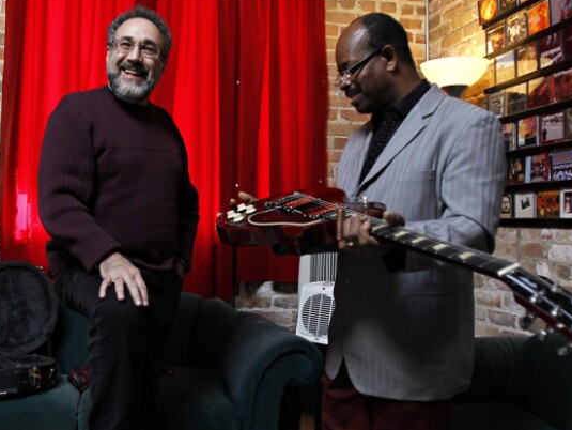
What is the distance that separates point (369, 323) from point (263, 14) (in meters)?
2.28

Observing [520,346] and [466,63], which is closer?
[520,346]

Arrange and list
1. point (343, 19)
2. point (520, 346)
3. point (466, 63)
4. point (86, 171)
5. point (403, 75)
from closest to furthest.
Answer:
point (403, 75) → point (86, 171) → point (520, 346) → point (466, 63) → point (343, 19)

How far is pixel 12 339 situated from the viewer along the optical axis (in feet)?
8.66

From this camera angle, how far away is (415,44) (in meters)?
3.67

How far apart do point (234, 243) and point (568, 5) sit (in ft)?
5.57

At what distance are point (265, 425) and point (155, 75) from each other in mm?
1270

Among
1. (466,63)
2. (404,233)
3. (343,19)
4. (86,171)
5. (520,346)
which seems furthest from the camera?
(343,19)

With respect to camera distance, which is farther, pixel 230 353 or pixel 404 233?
pixel 230 353

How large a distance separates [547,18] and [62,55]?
87.1 inches

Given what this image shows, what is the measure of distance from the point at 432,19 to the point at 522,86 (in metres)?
1.02

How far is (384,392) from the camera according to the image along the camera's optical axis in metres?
1.50

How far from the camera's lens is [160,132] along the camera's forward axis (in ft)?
7.11

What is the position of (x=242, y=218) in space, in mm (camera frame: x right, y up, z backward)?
(-114, -10, -1658)

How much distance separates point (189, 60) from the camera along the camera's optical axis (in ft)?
10.7

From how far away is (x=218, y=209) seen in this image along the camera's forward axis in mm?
3255

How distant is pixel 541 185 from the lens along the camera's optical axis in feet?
8.78

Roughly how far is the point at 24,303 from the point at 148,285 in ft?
3.37

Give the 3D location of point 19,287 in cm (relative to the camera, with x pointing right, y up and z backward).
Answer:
(-115, -31, -273)

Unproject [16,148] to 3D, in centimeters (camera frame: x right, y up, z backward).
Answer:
(-132, 33, -309)

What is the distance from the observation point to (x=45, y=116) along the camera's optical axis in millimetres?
3116

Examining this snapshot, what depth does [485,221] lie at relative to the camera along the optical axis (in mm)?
1373
